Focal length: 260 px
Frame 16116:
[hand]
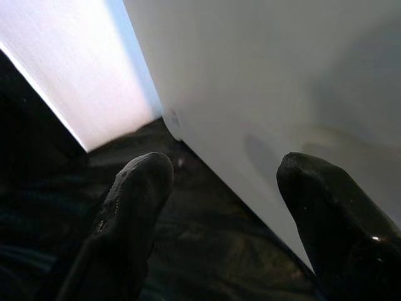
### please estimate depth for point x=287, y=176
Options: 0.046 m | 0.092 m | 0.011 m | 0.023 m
0.092 m

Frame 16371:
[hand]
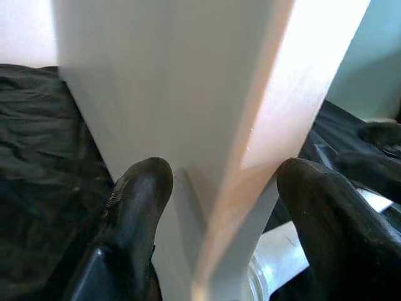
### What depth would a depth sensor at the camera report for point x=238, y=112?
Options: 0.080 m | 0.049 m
0.080 m

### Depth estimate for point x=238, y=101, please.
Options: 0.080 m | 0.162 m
0.080 m

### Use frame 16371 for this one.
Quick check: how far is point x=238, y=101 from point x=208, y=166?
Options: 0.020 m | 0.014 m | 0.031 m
0.031 m

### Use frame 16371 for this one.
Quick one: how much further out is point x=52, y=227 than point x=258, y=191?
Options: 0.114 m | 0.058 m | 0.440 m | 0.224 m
0.114 m

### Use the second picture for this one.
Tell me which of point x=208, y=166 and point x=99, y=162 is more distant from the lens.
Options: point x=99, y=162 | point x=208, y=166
point x=99, y=162

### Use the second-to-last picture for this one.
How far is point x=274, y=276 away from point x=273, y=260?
0.015 m

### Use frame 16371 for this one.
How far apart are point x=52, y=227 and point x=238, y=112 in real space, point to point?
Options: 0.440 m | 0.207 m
0.207 m

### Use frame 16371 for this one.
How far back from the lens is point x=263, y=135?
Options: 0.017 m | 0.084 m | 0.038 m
0.084 m

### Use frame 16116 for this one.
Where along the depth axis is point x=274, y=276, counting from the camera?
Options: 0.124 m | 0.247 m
0.247 m

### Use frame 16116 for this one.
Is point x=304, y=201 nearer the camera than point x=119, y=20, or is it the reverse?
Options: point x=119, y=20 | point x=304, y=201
point x=304, y=201

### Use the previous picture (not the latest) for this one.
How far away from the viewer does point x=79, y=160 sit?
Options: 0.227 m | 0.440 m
0.440 m

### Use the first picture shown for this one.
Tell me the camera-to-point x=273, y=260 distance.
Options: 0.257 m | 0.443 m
0.257 m

